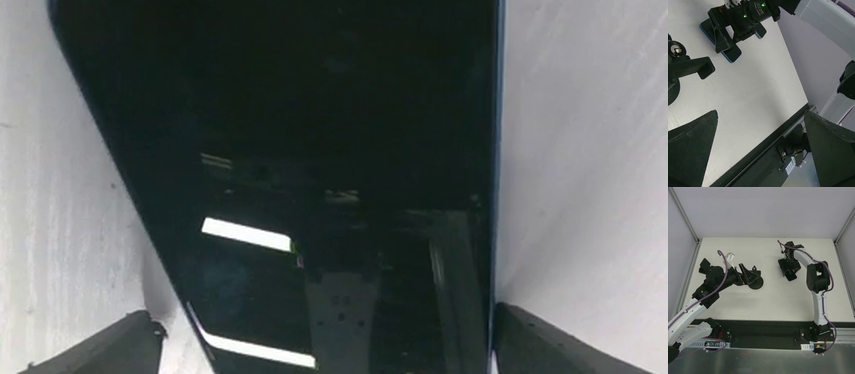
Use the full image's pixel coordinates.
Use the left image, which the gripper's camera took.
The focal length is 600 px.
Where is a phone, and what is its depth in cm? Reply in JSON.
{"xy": [298, 147], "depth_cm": 11.1}
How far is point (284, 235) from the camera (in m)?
0.12
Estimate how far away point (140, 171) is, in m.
0.12
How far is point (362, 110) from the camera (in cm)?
10.7
